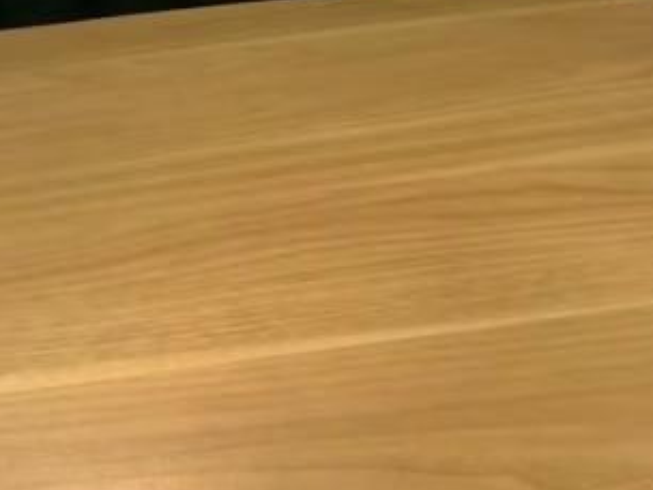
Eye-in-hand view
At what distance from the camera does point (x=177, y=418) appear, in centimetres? 28.6 cm.
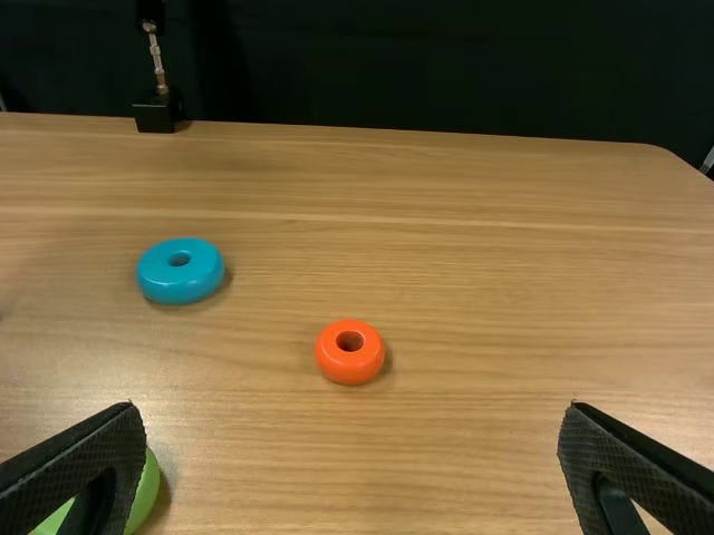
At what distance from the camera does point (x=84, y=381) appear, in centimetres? 25.8 cm.
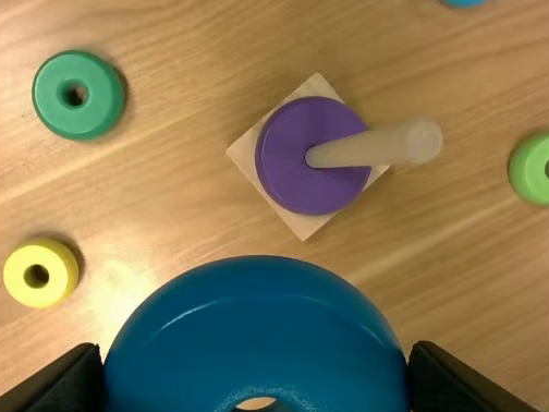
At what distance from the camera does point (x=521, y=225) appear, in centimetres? 34.5 cm.
